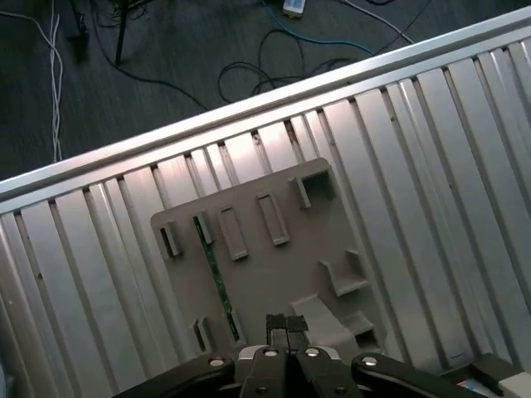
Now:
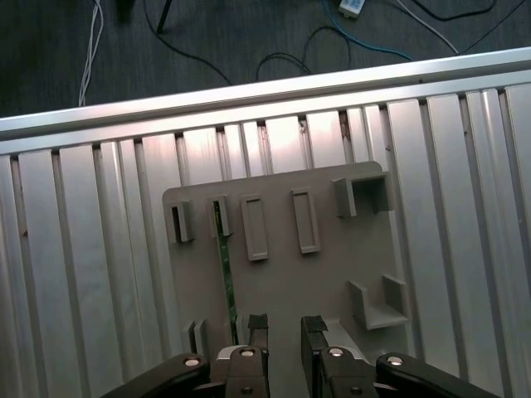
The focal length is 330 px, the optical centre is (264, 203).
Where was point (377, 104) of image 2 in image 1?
[314, 110]
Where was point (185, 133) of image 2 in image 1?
[159, 164]
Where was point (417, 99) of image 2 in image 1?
[347, 98]
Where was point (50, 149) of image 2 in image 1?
[46, 200]
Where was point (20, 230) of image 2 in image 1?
[35, 274]
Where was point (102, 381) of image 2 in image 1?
[130, 386]
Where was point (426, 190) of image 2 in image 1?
[368, 173]
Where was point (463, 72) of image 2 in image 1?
[380, 69]
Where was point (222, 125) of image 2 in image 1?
[189, 152]
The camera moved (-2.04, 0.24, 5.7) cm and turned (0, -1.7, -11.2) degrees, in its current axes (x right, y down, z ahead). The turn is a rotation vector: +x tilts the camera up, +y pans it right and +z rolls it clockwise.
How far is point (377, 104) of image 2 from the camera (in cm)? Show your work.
In image 1: (314, 110)
Lens distortion: small
With the camera's turn undone = (314, 110) rotated by (0, 1.7, 11.2) degrees = (341, 122)
Parallax in x = 341 - 377 = -36 px
Pixels from centre = 341 - 264 = 77 px
Depth = (focal length * move right - pixels from centre * move ahead) / parallax = (330 * (-2.04) - 77 * 5.7) / (-36) = (-673.2 - 438.9) / (-36) = -1112.1 / (-36) = 30.9 cm
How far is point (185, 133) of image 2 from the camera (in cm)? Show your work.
In image 1: (159, 164)
Lens distortion: small
With the camera's turn undone = (159, 164) rotated by (0, 1.7, 11.2) degrees = (179, 146)
Parallax in y = 146 - 133 = 13 px
Pixels from centre = 146 - 203 = -57 px
Depth = (focal length * move down - pixels from centre * move ahead) / parallax = (330 * 0.24 - (-57) * 5.7) / 13 = (79.2 - (-324.9)) / 13 = 404.1 / 13 = 31.1 cm
